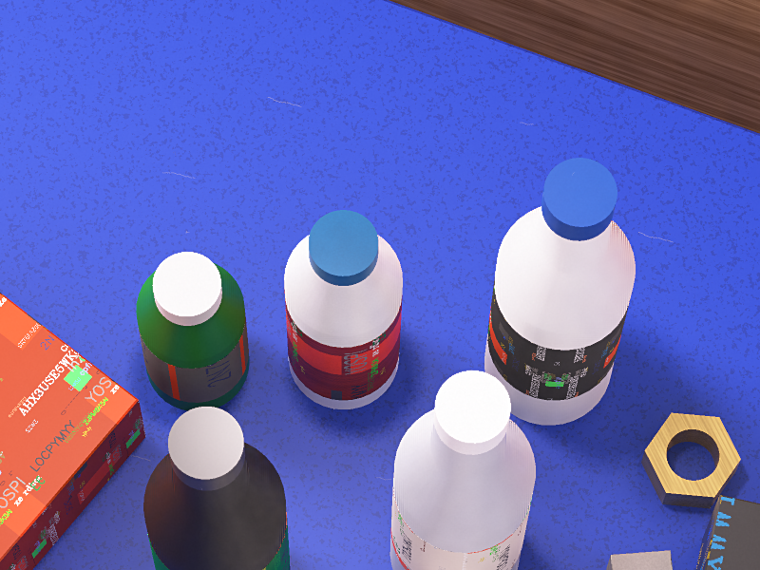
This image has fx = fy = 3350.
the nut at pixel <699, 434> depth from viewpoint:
5.1 feet.
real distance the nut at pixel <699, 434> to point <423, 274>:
0.5 feet.
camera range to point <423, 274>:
5.2 feet.
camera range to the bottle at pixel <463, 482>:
4.5 feet.
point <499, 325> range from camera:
4.9 feet.
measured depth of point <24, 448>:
4.9 feet.
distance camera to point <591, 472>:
5.1 feet.
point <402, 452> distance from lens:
4.6 feet.
